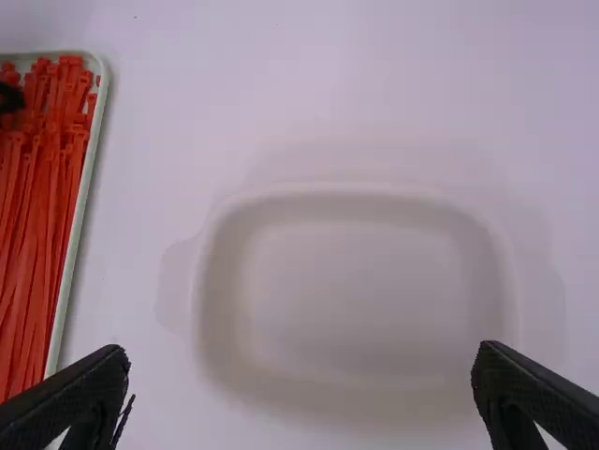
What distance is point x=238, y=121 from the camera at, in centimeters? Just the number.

29.9

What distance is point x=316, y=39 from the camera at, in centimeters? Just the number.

30.3

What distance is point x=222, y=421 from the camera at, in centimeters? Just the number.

25.4

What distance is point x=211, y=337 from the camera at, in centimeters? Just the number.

24.1

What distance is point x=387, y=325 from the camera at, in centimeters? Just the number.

24.6

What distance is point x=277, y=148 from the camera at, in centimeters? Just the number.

28.9

